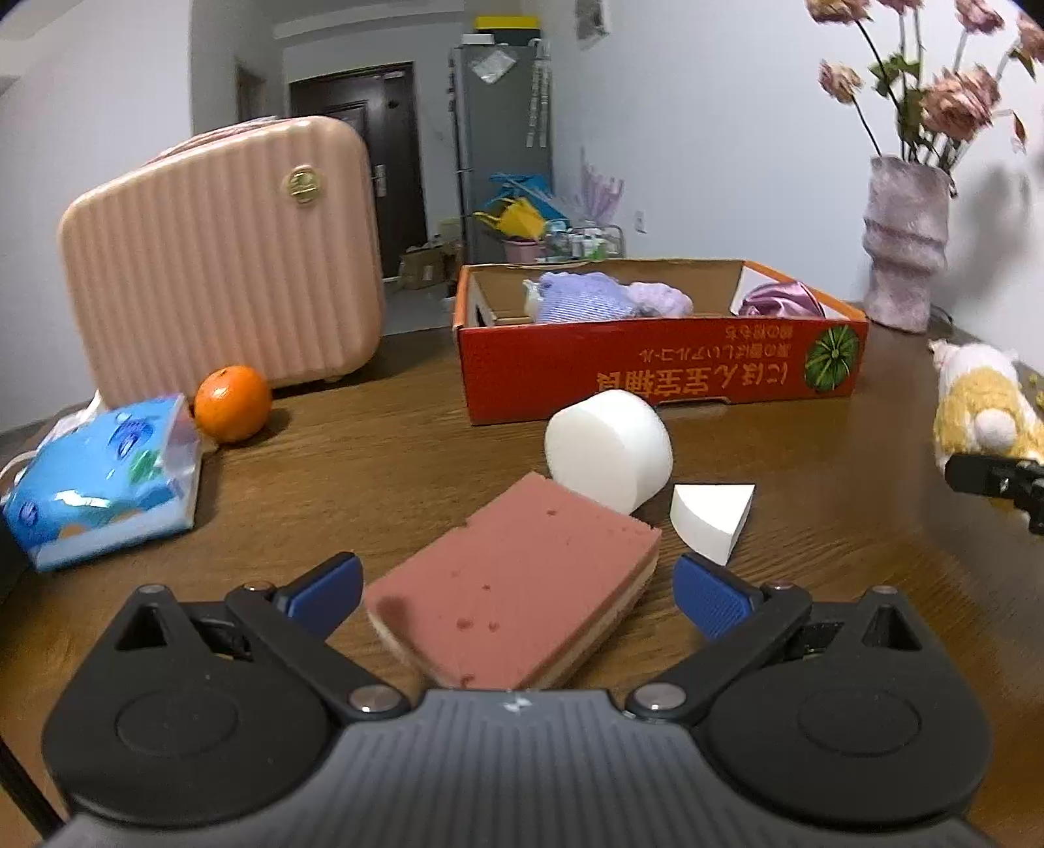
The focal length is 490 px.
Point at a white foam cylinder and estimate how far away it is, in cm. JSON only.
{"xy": [607, 449], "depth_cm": 21.5}
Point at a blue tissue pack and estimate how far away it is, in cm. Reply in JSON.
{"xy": [114, 484], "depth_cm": 20.7}
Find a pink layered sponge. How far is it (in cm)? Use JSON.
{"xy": [513, 599], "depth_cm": 16.2}
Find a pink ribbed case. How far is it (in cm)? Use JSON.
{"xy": [197, 266], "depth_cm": 31.8}
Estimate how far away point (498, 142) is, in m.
2.514
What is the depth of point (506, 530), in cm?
19.3
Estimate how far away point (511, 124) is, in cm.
246.9
